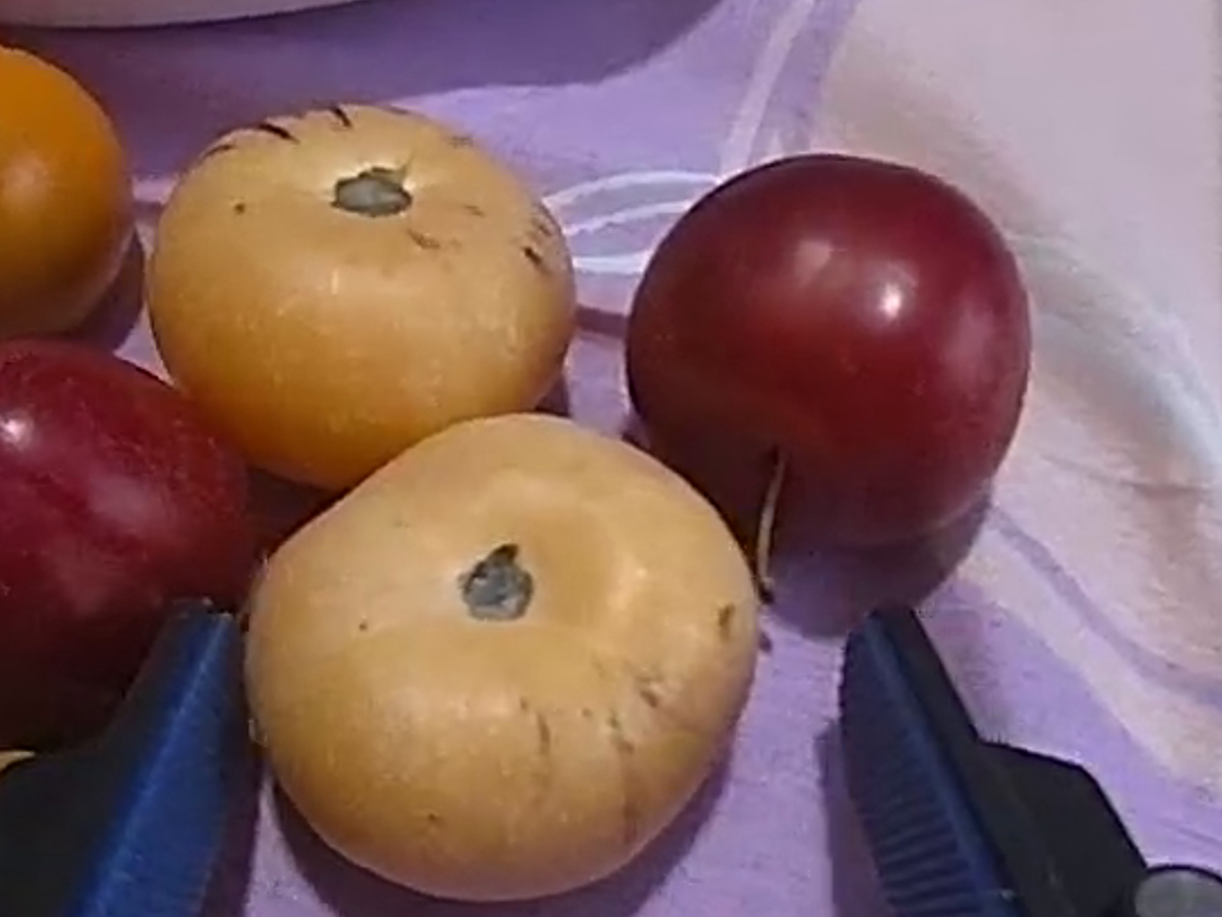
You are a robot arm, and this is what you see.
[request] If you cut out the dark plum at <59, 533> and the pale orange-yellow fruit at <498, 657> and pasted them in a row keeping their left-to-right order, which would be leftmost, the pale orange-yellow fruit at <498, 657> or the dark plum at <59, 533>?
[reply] the dark plum
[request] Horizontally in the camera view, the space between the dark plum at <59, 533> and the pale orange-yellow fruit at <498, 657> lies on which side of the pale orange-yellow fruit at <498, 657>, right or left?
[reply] left
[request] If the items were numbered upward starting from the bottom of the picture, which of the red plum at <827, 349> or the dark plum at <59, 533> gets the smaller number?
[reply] the dark plum
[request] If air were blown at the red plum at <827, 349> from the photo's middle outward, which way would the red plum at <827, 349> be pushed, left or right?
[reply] right
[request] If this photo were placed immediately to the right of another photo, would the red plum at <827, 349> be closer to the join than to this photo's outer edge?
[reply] no
